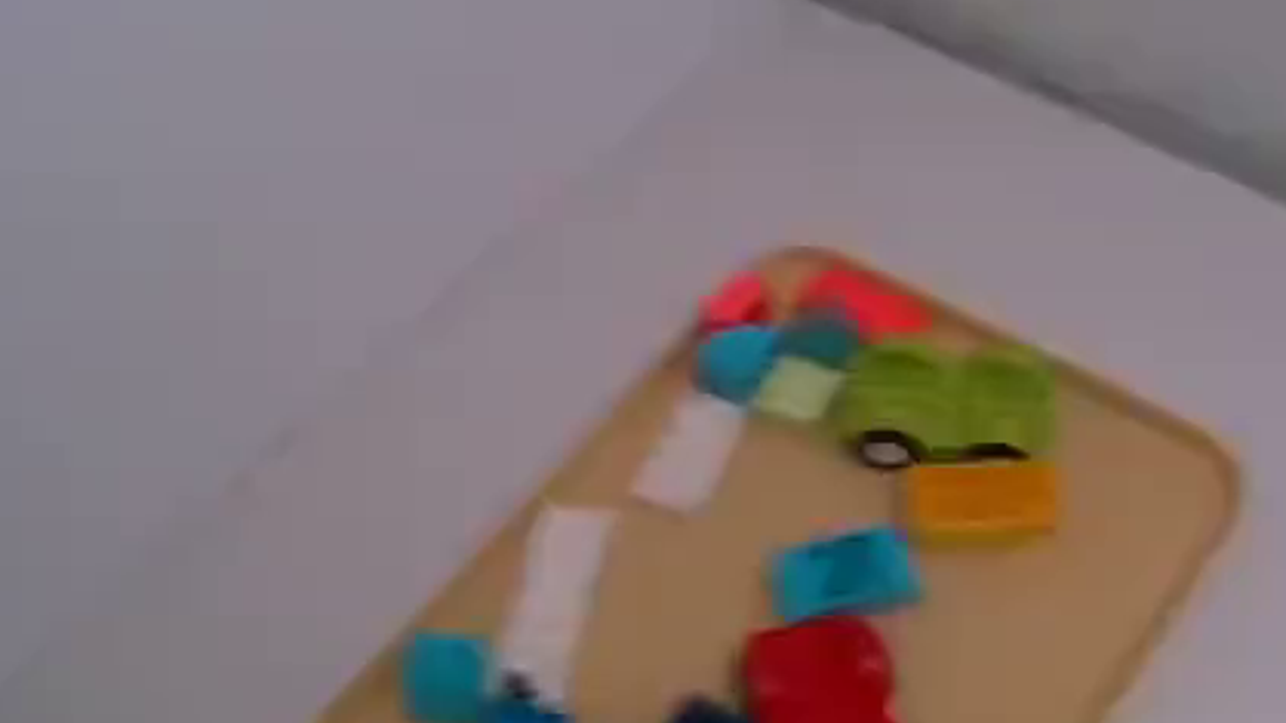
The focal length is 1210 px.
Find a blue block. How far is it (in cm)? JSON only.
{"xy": [862, 570], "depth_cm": 51.4}
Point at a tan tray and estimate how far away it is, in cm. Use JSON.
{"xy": [1026, 638], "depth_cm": 51.2}
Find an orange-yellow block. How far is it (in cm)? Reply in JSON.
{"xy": [986, 499], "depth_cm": 52.7}
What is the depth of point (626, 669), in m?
0.52
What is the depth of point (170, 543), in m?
0.59
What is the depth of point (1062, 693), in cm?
49.8
